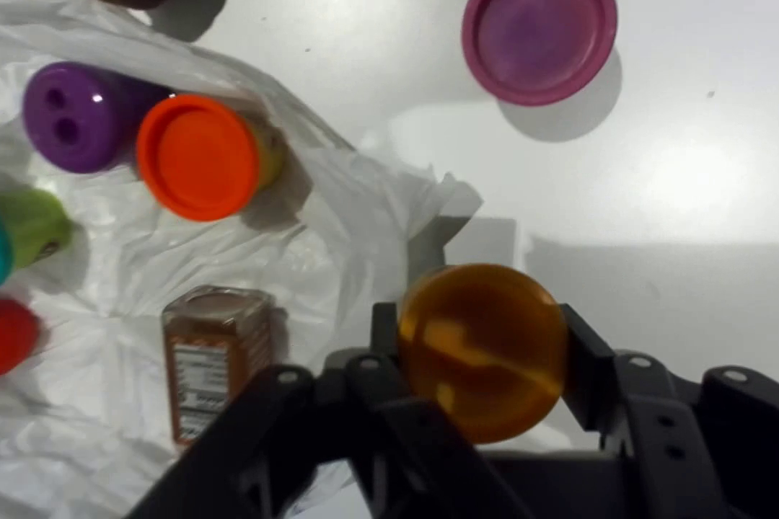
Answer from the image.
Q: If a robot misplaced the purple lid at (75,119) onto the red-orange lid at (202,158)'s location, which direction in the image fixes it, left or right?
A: left
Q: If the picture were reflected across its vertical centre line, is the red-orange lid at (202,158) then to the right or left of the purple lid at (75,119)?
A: left
